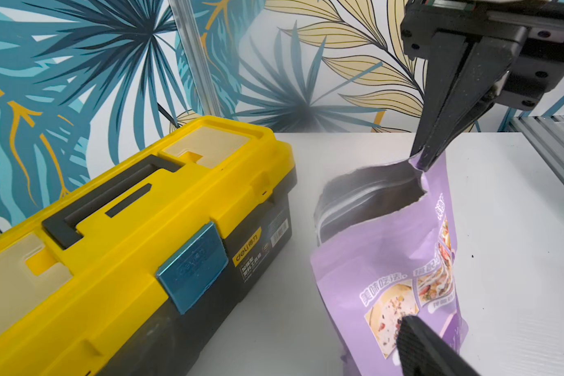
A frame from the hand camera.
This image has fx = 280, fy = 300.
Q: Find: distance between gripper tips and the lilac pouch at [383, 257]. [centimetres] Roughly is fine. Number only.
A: 9
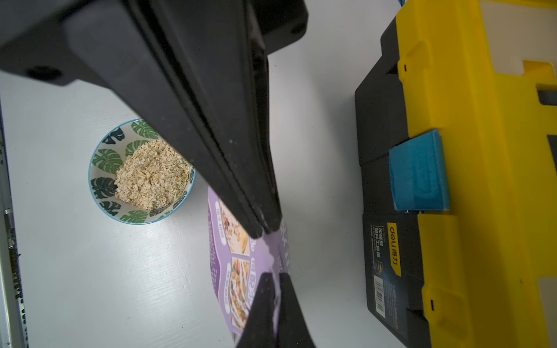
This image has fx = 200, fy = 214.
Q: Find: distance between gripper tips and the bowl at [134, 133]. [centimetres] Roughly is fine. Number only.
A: 26
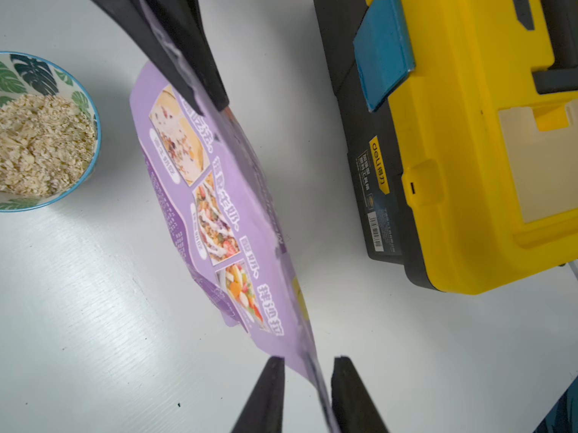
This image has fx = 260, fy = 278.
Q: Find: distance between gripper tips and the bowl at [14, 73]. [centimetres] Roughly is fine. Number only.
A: 33
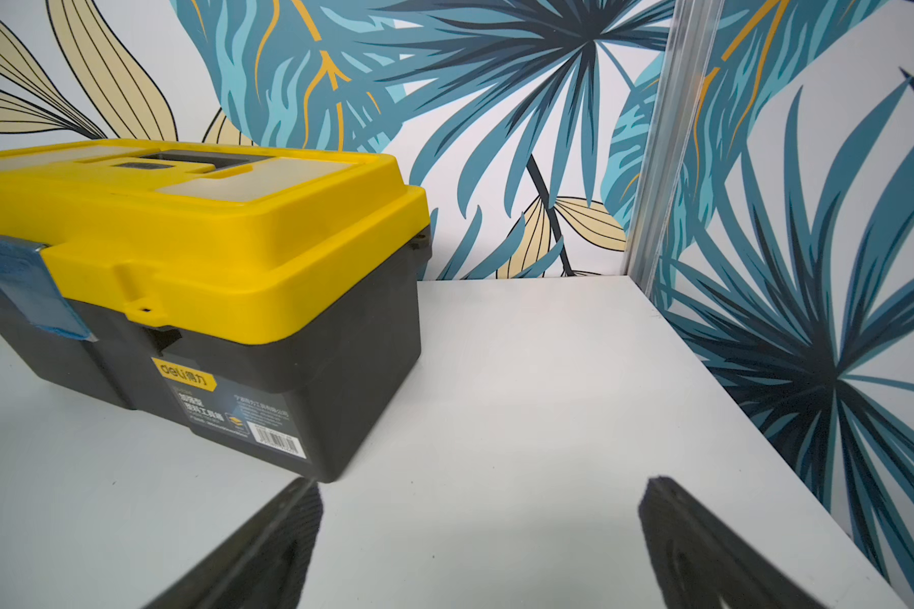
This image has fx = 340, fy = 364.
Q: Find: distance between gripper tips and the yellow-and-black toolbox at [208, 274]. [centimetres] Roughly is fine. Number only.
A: 15
